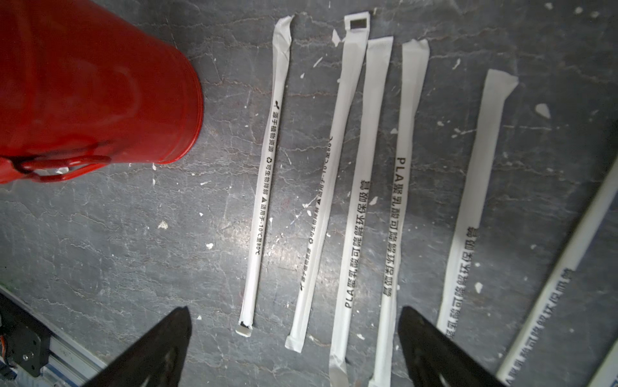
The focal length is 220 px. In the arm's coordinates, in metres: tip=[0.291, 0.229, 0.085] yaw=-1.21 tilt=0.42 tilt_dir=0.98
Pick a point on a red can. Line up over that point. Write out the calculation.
Red can: pixel (101, 100)
Where the gripper would land: (323, 253)
Error right in the image: about -0.102 m
Error up in the image: about 0.092 m
Image right, in the arm's axes = (cos(yaw), sin(yaw)) = (cos(-1.21), sin(-1.21)) = (0.353, -0.936)
Image up, in the arm's axes = (-sin(yaw), cos(yaw)) = (0.936, 0.353)
Move = error right * image right + error up * image up = -0.102 * (0.353, -0.936) + 0.092 * (0.936, 0.353) = (0.050, 0.128) m
Goal = tip + move = (0.291, 0.229) + (0.050, 0.128) = (0.341, 0.357) m
Length of the move = sqrt(0.050^2 + 0.128^2) = 0.137 m
Lined up to begin with (within 0.02 m)? 0.137 >= 0.02, so no
